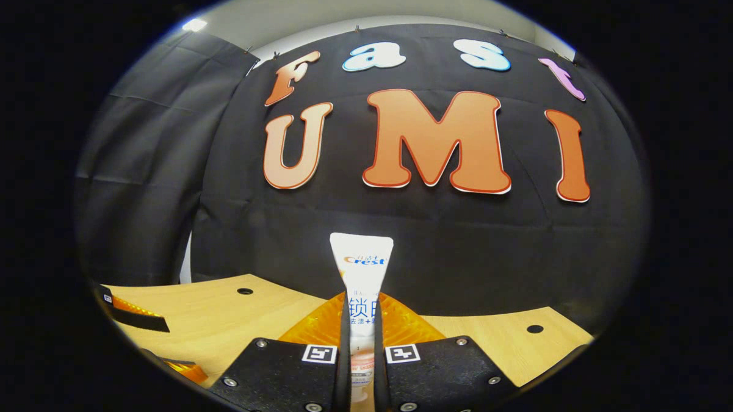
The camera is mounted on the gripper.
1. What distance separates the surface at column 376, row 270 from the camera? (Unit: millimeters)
136
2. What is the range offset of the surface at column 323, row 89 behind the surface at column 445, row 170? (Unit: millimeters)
120
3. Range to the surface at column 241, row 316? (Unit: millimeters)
300
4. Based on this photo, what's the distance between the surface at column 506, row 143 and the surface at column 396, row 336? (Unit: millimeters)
449
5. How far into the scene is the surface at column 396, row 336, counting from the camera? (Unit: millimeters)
74
